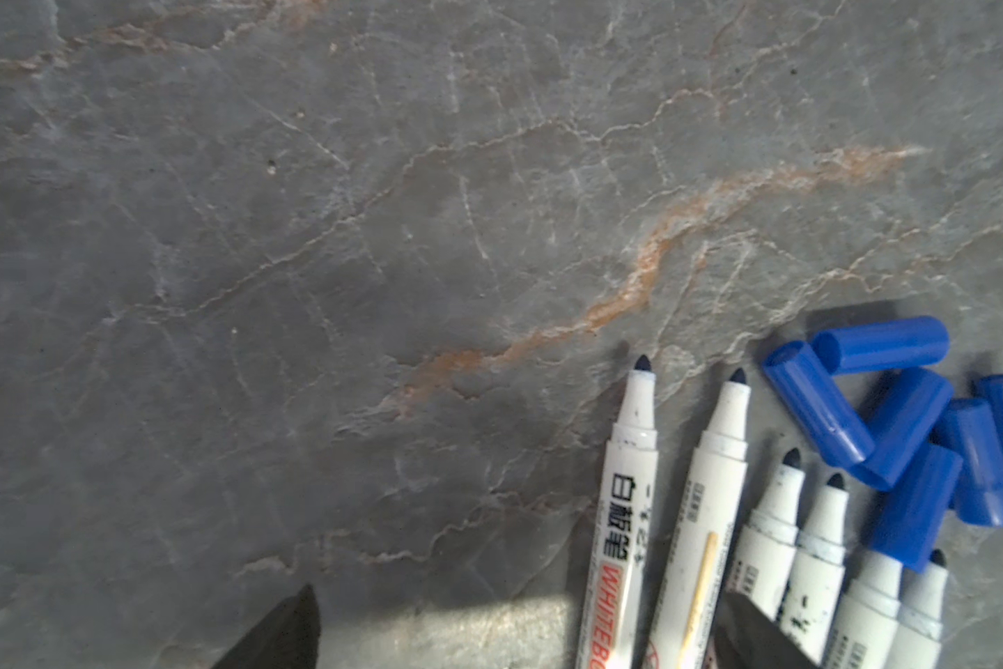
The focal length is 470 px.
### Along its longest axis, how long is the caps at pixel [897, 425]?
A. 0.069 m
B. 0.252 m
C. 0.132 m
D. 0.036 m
D

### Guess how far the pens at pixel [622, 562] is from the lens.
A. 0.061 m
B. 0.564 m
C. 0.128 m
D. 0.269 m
C

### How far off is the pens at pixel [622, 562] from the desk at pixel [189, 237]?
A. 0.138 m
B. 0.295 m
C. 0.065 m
A

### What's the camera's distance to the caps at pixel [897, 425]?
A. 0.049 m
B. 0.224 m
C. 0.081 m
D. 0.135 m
D

